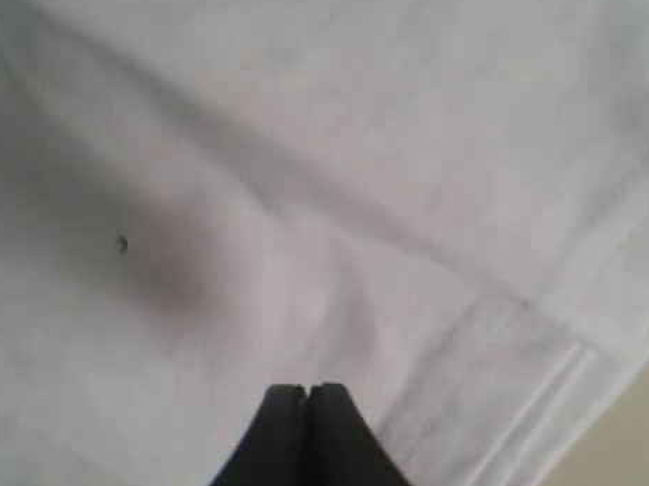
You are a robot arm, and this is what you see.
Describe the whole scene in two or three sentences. A pale, whitish piece of fabric fills most of the view, with soft folds and a hemmed edge toward the lower right. The dark tips of a gripper point up from the bottom edge, and a bit of tan surface shows in the lower right corner.
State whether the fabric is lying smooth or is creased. The fabric is creased, with folds running across it.
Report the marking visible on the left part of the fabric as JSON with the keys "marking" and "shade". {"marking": "small speck", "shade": "dark"}
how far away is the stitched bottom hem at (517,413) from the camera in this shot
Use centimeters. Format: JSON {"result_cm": 14.8}
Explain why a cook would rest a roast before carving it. Resting a roast helps it keep more of its juices when it is cut.
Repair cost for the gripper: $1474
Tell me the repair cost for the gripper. The repair cost for the gripper is $1474.
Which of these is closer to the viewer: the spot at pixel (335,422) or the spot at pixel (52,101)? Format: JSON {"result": "spot at pixel (335,422)"}
